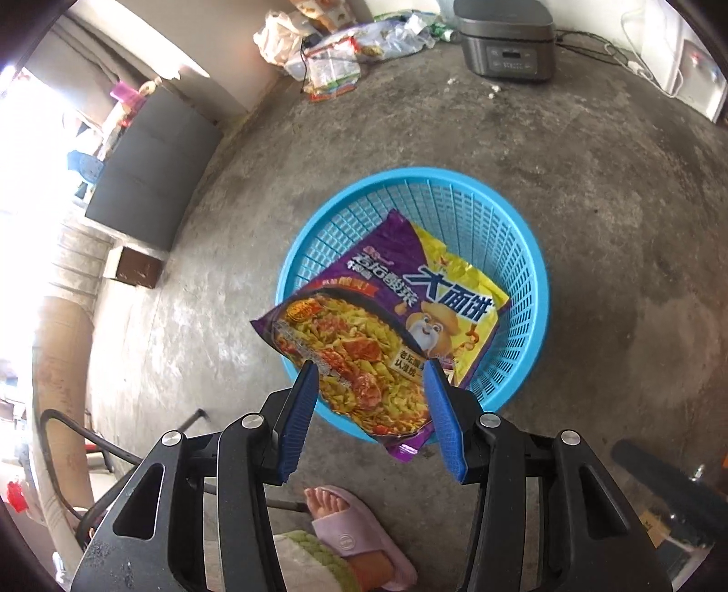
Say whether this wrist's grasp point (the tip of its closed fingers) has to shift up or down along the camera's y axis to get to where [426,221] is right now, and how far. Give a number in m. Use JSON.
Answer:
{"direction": "up", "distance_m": 0.128}

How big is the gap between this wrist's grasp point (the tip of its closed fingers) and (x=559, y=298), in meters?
0.362

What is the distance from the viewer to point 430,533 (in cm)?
34.0

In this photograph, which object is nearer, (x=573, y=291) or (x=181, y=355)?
(x=573, y=291)

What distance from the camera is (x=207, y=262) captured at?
695 mm

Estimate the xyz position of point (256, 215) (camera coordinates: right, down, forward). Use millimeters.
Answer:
(-292, -219, 650)

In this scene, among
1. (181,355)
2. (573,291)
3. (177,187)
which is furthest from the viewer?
(177,187)

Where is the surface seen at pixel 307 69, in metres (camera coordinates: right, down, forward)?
(-0.221, -0.804, 0.711)

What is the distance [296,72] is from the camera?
747 millimetres

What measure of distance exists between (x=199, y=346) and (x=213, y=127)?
2.827ft

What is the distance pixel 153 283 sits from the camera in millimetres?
828

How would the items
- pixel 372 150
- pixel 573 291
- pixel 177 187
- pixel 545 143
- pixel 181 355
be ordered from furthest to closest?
pixel 177 187 > pixel 181 355 > pixel 372 150 > pixel 545 143 > pixel 573 291

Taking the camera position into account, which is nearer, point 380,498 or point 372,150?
point 380,498

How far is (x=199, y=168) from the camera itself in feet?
2.765

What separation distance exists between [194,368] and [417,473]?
602 mm

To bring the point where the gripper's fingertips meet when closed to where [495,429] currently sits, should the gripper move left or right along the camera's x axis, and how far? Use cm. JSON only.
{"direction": "right", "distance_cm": 3.5}

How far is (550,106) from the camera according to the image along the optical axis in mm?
411

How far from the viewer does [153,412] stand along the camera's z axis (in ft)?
2.266

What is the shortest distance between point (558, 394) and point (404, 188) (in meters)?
0.348

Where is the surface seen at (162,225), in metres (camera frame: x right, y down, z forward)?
(-0.739, -0.270, 0.770)

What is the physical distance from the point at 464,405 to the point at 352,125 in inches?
27.66

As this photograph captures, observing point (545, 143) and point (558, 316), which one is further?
point (545, 143)

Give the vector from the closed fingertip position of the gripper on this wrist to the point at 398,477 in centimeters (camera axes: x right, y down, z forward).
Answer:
(4.2, 24.4, 25.7)

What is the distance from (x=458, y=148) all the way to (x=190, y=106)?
3.303 ft

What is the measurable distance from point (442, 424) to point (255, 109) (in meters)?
1.215

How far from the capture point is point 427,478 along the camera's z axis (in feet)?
1.211

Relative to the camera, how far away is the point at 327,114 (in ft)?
2.144
